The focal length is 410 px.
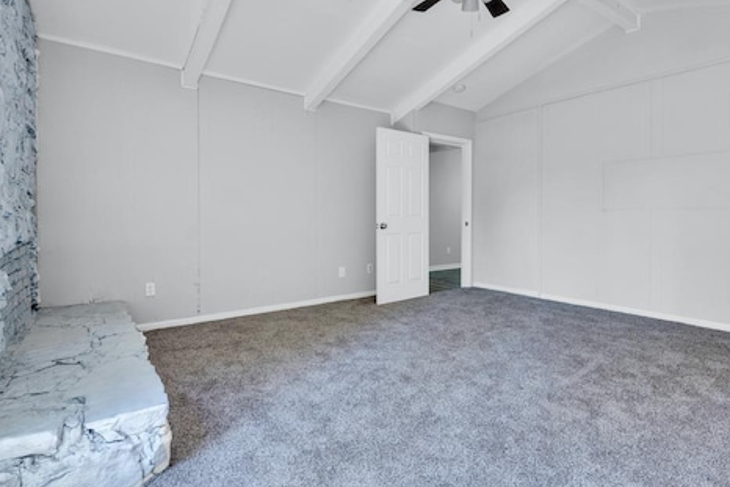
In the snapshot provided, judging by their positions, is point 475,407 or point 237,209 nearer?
point 475,407

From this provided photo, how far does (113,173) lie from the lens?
12.0 ft

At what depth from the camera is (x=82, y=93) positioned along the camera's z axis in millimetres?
3492

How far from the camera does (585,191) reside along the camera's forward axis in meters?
4.38

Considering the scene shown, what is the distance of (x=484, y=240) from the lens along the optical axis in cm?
554

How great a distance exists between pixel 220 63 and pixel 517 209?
146 inches

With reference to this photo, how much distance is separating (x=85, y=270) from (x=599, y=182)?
4.91 m

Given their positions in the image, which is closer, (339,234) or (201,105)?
(201,105)

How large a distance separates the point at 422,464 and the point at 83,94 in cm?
371

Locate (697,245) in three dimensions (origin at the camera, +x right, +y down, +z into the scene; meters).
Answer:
(3.07, 0.01, 3.56)

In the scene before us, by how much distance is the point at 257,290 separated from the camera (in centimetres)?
442

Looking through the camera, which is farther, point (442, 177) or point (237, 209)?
point (442, 177)

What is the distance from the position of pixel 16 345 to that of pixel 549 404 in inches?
117

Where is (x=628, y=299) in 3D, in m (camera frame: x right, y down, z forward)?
(2.72, 0.57, 4.08)

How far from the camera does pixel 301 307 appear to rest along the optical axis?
4.62 m

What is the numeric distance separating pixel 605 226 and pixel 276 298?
11.8 feet

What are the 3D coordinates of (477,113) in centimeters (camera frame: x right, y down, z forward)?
(158, -183, 556)

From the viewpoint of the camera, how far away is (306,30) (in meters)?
3.53

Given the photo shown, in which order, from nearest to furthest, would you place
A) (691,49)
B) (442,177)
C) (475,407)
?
(475,407)
(691,49)
(442,177)

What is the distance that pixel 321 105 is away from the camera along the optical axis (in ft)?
15.3

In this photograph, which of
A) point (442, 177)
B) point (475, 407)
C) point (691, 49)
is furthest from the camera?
point (442, 177)

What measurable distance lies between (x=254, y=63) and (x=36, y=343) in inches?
108

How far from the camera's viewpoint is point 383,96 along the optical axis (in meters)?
4.81
